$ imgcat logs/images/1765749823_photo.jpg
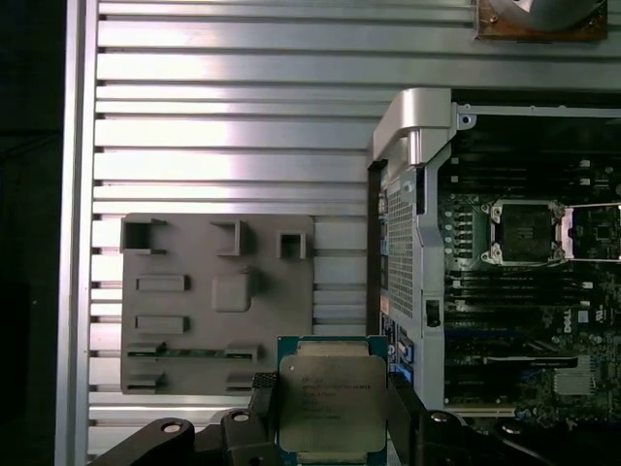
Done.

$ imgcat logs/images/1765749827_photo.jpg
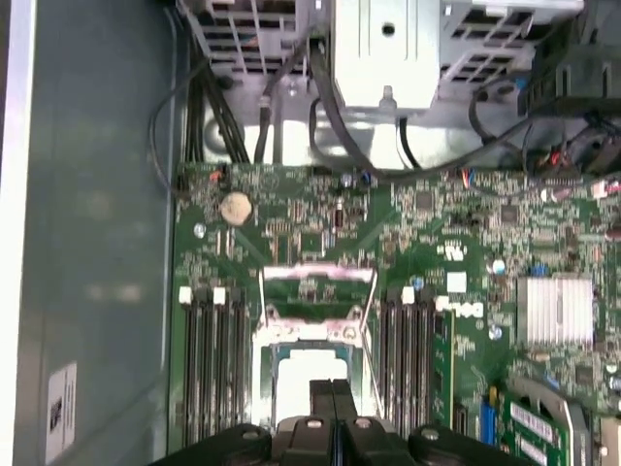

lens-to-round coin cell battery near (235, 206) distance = 24.4 cm
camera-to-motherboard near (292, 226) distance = 25.1 cm
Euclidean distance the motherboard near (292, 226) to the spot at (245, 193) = 3.7 cm
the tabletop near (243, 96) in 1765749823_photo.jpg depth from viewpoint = 45.7 cm
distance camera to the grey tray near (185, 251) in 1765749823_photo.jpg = 44.3 cm
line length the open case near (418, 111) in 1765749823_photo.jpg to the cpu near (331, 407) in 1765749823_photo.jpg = 22.2 cm
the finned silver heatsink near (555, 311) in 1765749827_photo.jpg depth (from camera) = 24.5 cm
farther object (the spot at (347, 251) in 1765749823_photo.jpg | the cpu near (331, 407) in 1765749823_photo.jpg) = the spot at (347, 251) in 1765749823_photo.jpg
